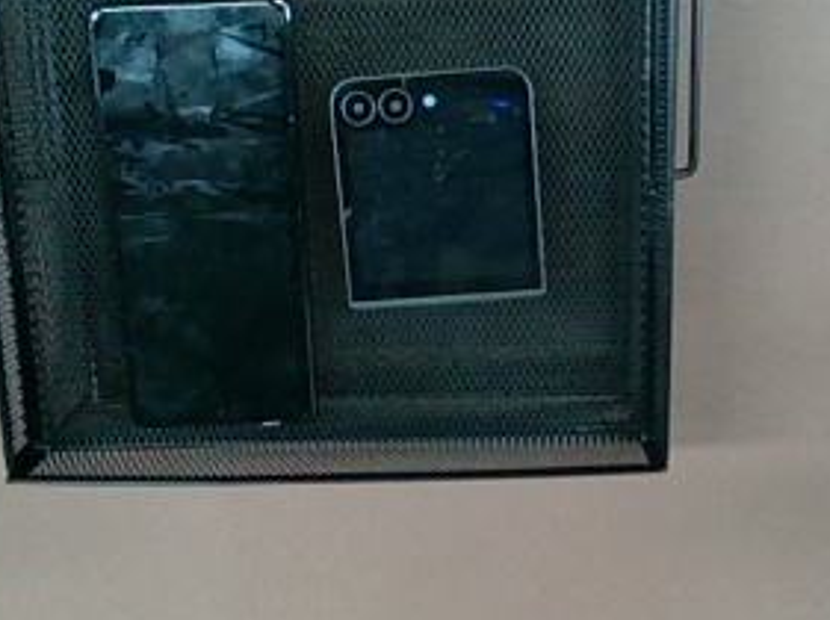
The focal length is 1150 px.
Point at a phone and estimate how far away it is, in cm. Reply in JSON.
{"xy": [190, 75], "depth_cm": 40.3}
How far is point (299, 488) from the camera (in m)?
0.586
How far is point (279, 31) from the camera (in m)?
0.401
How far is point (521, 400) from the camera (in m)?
0.496
